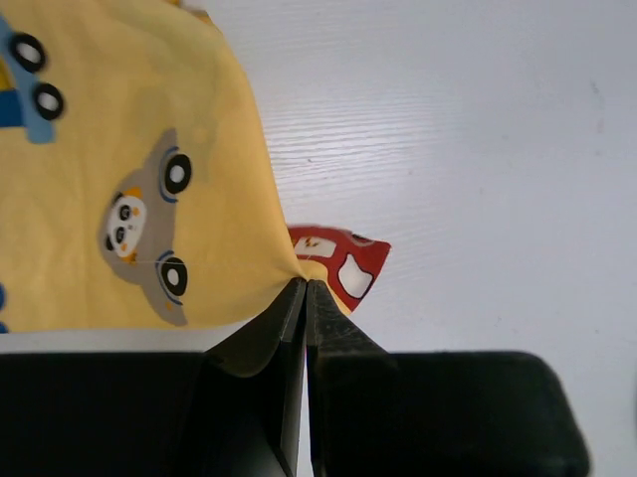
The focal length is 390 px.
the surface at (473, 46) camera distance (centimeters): 27.9
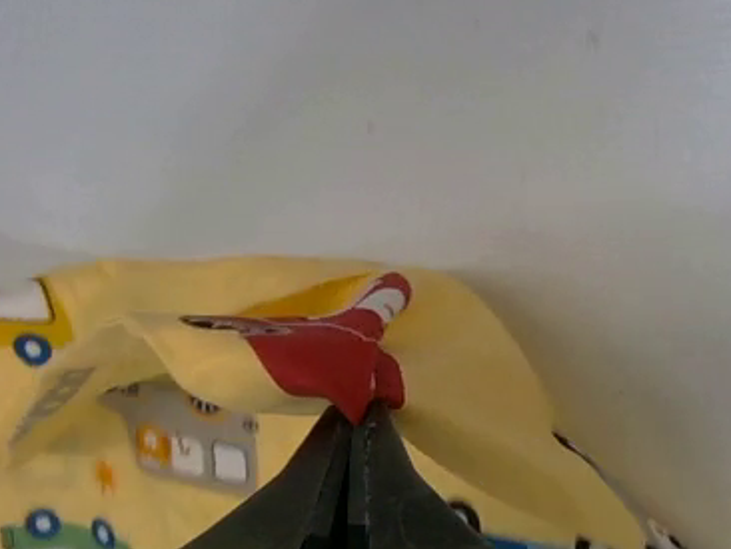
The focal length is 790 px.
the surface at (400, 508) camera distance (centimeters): 9.0
